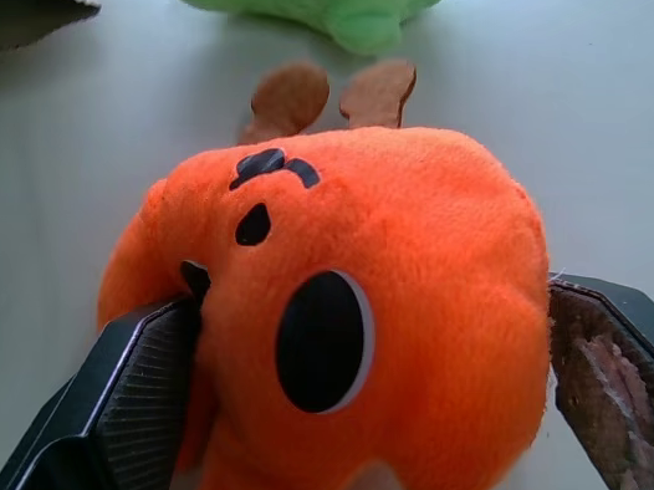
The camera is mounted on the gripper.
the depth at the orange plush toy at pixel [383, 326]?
7.1 centimetres
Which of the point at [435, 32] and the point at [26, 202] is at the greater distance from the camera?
the point at [435, 32]
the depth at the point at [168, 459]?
7.9 centimetres
